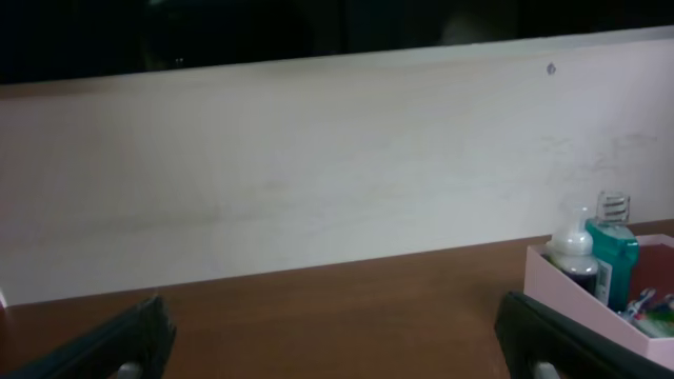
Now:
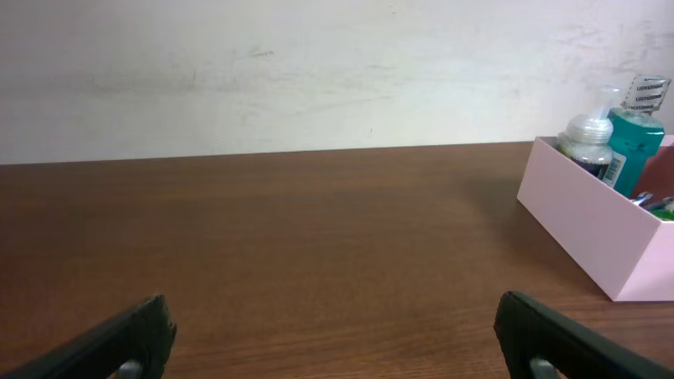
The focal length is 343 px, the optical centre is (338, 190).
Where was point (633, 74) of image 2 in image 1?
[608, 172]
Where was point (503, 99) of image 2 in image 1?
[497, 202]
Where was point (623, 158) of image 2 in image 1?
[610, 266]
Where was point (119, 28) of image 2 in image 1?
[158, 178]
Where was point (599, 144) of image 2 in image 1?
[584, 255]
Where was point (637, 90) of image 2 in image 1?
[604, 206]
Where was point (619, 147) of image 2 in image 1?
[603, 256]
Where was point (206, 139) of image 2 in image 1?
[229, 262]
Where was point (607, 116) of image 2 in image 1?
[584, 229]
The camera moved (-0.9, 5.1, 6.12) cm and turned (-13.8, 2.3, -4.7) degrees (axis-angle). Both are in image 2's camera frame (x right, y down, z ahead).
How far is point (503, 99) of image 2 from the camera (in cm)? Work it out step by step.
Match in image 1: (497, 202)
Lens distortion: small
Without the rotation = (497, 202) rotated by (13.8, -2.3, 4.7) degrees = (485, 132)
Shift in y = 132 - 99 = 33 px
Pixels from centre = 132 - 190 = -58 px
Depth = (focal length * move down - pixels from centre * move ahead) / shift = (343 * 5.1 - (-58) * 6.12) / 33 = (1749.3 - (-354.96)) / 33 = 2104.26 / 33 = 63.8 cm
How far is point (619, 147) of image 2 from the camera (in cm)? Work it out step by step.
Match in image 1: (603, 256)
Lens distortion: small
Without the rotation = (603, 256) rotated by (13.8, -2.3, 4.7) degrees = (573, 192)
Shift in x = 573 - 619 = -46 px
Pixels from centre = 573 - 338 = 235 px
Depth = (focal length * move right - pixels from centre * move ahead) / shift = (343 * (-0.9) - 235 * 6.12) / (-46) = (-308.7 - 1438.2) / (-46) = -1746.9 / (-46) = 38.0 cm
